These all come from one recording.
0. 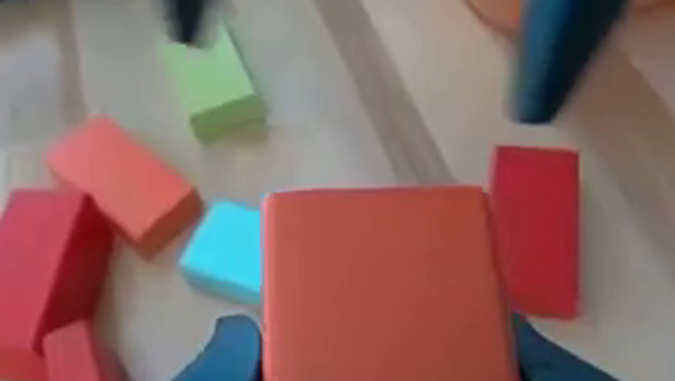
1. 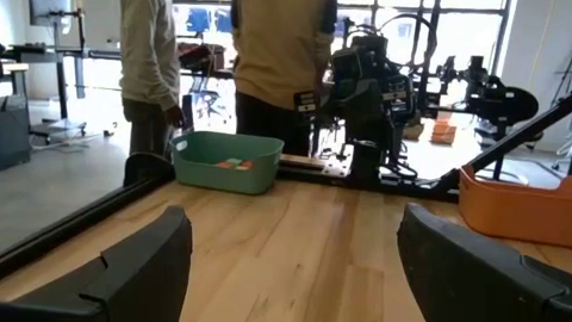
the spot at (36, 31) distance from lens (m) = 3.922
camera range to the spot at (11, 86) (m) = 3.162
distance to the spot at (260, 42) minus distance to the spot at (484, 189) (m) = 0.575
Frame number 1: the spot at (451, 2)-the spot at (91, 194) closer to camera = spot at (91, 194)
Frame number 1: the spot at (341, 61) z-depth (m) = 0.616
